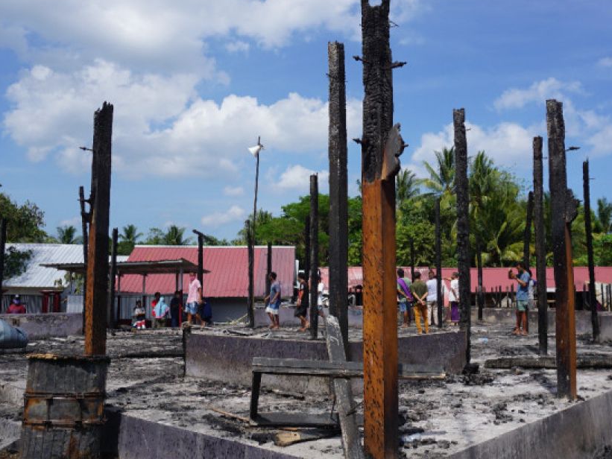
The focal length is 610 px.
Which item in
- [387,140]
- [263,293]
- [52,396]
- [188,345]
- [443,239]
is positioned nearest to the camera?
[387,140]

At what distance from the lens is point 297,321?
67.8 ft

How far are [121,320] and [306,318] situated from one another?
12992mm

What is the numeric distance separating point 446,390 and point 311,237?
4.14 metres

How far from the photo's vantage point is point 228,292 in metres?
28.2

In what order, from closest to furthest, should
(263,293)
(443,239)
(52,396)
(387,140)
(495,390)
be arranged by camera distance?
(387,140)
(52,396)
(495,390)
(263,293)
(443,239)

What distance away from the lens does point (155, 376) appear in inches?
350

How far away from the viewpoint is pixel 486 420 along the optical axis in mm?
5220

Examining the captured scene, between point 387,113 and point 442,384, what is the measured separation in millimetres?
4317

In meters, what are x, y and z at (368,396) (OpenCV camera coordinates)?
(0.42, 1.11, 4.07)

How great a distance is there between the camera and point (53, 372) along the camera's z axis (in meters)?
5.81

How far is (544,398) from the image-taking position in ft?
20.3

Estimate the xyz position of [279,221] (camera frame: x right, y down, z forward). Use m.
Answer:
(-1.95, -0.58, 45.86)

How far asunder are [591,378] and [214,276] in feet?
78.3

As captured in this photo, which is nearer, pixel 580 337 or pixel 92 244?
pixel 92 244

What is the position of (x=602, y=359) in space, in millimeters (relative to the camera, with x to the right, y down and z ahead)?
(4131, 1812, 8267)

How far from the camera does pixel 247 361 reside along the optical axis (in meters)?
7.80

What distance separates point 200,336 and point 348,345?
2.60 meters

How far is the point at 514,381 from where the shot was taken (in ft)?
24.5

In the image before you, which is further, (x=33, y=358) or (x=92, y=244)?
(x=92, y=244)

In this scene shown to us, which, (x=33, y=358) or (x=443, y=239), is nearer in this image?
(x=33, y=358)

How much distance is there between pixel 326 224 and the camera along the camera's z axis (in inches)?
1680

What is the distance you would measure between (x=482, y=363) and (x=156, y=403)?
503 cm
